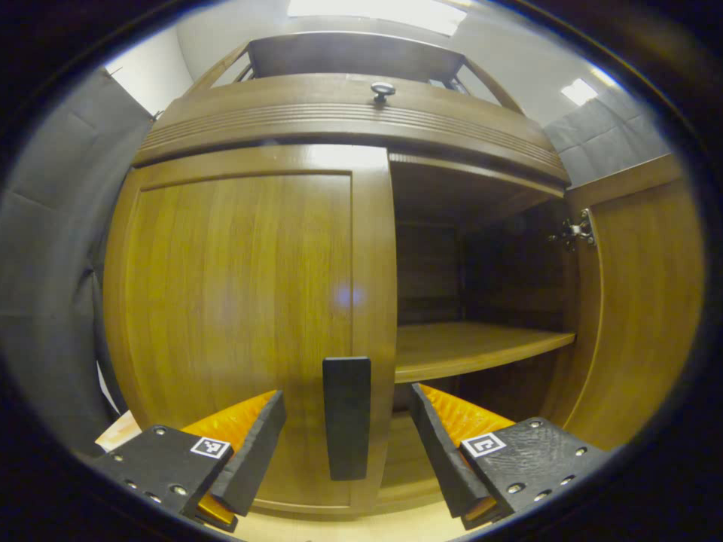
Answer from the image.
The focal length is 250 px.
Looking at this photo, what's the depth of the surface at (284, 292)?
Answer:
Approximately 0.167 metres.
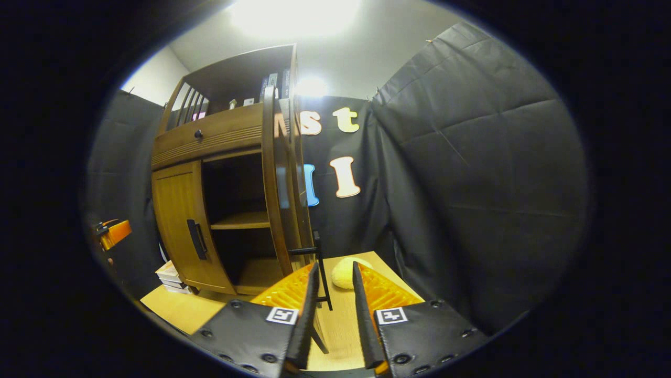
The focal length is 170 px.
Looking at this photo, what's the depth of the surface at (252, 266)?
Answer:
Approximately 0.611 metres.
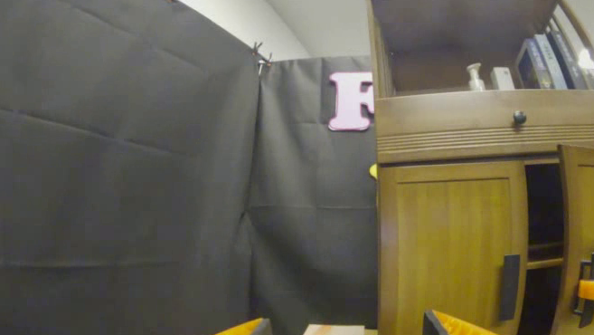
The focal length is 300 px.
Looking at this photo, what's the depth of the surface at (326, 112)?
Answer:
Approximately 1.258 metres.
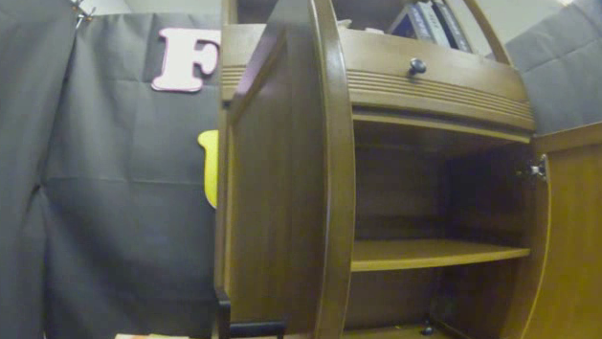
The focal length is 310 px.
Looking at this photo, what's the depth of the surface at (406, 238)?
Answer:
Approximately 0.680 metres.
